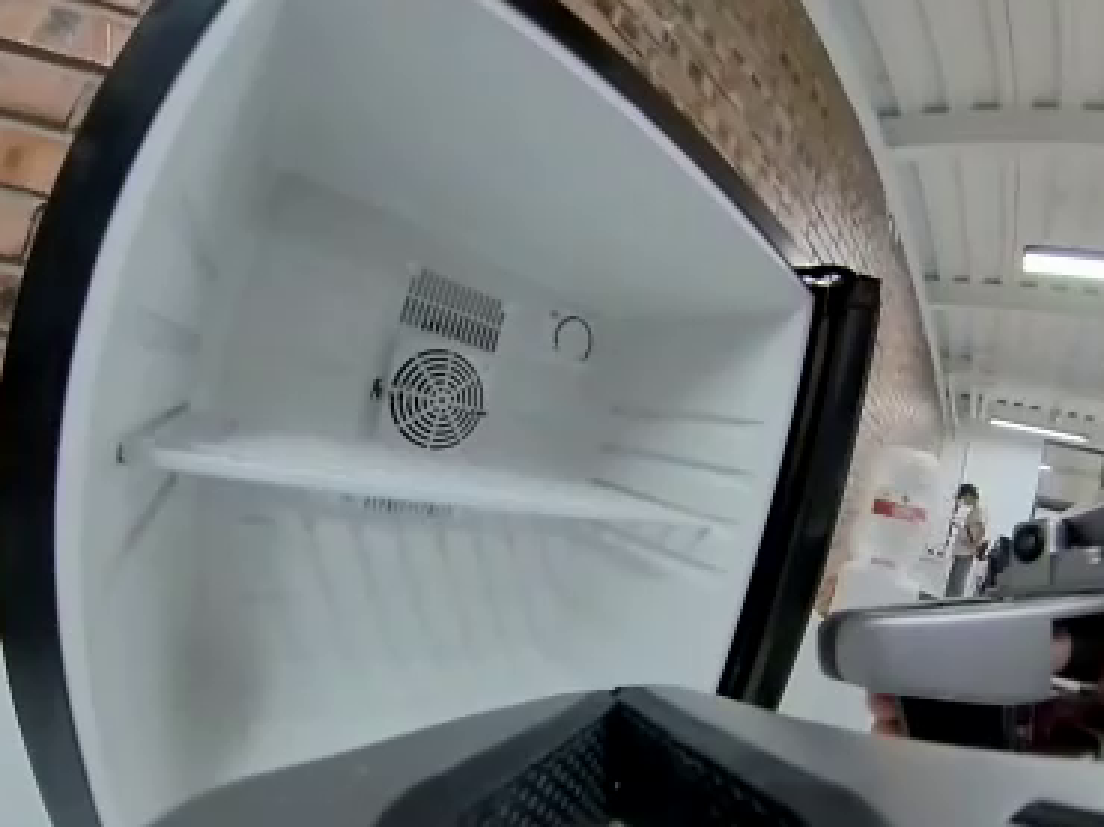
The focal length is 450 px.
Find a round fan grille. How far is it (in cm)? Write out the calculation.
Position in the image: (440, 401)
Endpoints: (437, 347), (437, 449)
Span in the image = 449 - 347 = 102 px
Real span ≈ 8.7 cm
Distance = focal length * real span / span in the image = 450 * 8.7 / 102 = 38.4 cm
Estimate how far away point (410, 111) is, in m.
0.18
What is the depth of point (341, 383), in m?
0.31
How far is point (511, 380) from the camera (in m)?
0.42
